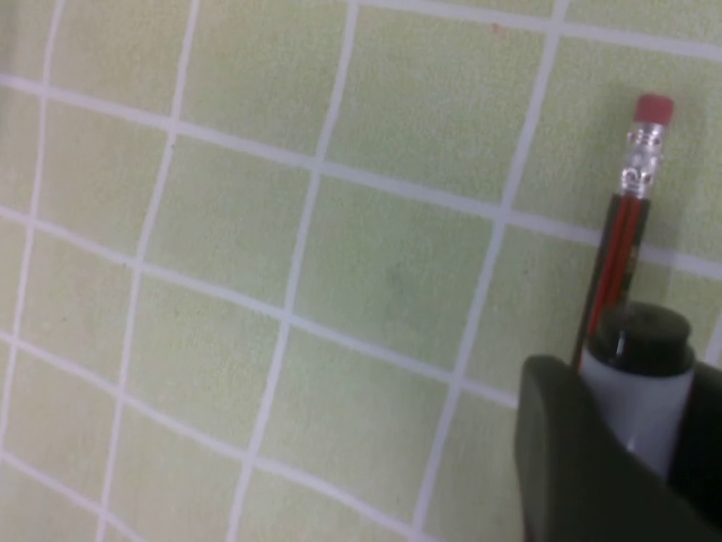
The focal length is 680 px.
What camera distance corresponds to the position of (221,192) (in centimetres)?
18.5

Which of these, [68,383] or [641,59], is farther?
[68,383]

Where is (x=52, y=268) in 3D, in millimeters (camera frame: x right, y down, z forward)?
(-93, -3, 215)

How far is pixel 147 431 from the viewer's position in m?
0.20

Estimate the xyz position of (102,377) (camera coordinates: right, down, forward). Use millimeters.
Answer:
(-76, 30, 209)

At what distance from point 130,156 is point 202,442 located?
0.277 ft

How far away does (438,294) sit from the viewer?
0.16 metres

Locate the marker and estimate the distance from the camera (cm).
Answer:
(636, 377), 10.1 cm

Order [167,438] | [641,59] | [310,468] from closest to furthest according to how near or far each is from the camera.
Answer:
[641,59]
[310,468]
[167,438]

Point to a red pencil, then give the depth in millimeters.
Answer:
(618, 265), 138 millimeters

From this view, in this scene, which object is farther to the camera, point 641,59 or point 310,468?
point 310,468

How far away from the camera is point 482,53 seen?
0.500 feet

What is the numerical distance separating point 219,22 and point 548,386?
0.427ft

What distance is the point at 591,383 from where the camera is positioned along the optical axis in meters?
0.10

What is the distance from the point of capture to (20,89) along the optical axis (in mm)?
215

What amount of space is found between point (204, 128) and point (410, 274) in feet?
0.23

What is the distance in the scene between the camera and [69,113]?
20.7cm

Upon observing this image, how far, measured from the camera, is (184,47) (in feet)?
0.61

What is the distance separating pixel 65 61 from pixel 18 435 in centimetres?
12.1
